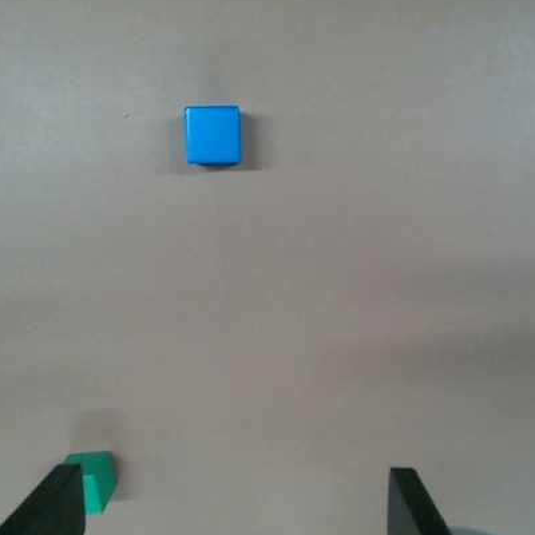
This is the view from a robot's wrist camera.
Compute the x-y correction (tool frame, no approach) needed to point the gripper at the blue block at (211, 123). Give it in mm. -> left 44 mm, up 175 mm
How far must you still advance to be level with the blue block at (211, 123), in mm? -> 322 mm
